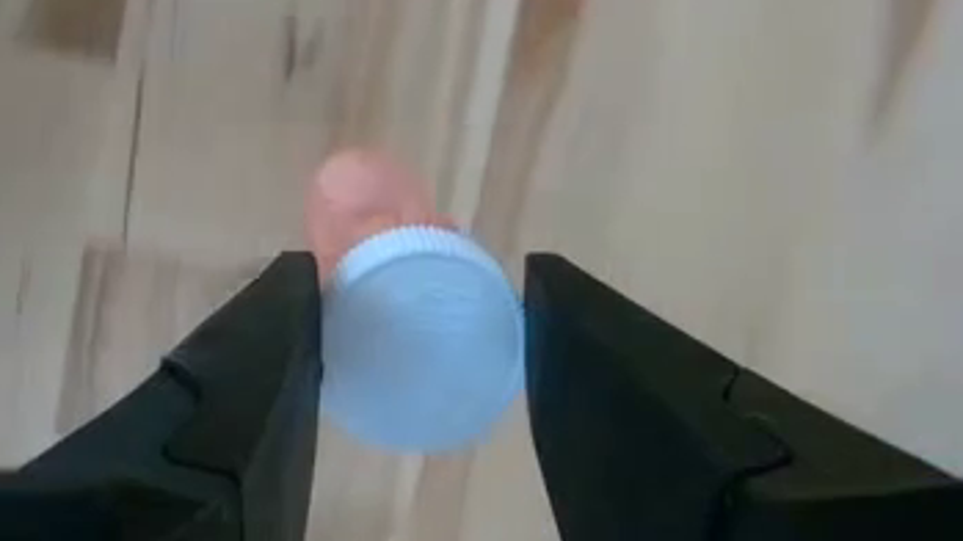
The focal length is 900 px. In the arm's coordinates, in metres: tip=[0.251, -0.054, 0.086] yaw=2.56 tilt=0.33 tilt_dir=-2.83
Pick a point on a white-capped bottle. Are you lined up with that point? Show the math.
White-capped bottle: at (418, 338)
Spot straight below the gripper: (402, 269)
Gap right in the image ≈ 0.002 m
Gap up in the image ≈ -0.011 m
Image right, in the arm's axes = (cos(yaw), sin(yaw)) = (cos(2.56), sin(2.56)) = (-0.836, 0.549)
Image up, in the arm's axes = (-sin(yaw), cos(yaw)) = (-0.549, -0.836)
Move = gap right × image right + gap up × image up = 0.002 × (-0.836, 0.549) + (-0.011) × (-0.549, -0.836) = (0.004, 0.010) m
Target = tip + move = (0.251, -0.054) + (0.004, 0.010) = (0.255, -0.044) m
Distance to move = √(0.004² + 0.010²) = 0.011 m
Lined up (within 0.02 m)? 0.011 < 0.02, so yes
